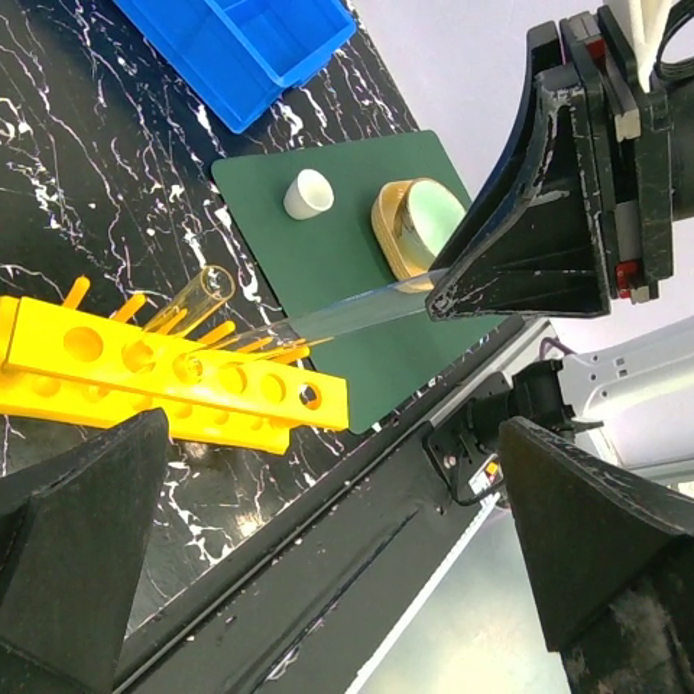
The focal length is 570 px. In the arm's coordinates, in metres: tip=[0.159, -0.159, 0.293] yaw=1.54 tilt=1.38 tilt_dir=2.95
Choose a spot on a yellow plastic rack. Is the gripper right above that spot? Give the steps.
Yellow plastic rack: at (67, 365)
Spot straight below the gripper: (40, 534)
Gap right in the image ≈ -0.027 m (measured in the arm's xy plane; from this camera angle, the point appears right of the landing spot)
Gap up in the image ≈ 0.076 m
Image right, in the arm's axes = (cos(yaw), sin(yaw)) = (cos(1.54), sin(1.54)) = (0.031, 1.000)
Image up, in the arm's axes = (-sin(yaw), cos(yaw)) = (-1.000, 0.031)
Move = gap right × image right + gap up × image up = -0.027 × (0.031, 1.000) + 0.076 × (-1.000, 0.031) = (-0.077, -0.025) m
Goal = tip + move = (0.159, -0.159) + (-0.077, -0.025) = (0.082, -0.184) m
Distance to move = √((-0.077)² + (-0.025)²) = 0.081 m
Lined up (within 0.02 m)? 0.081 ≥ 0.02, so no
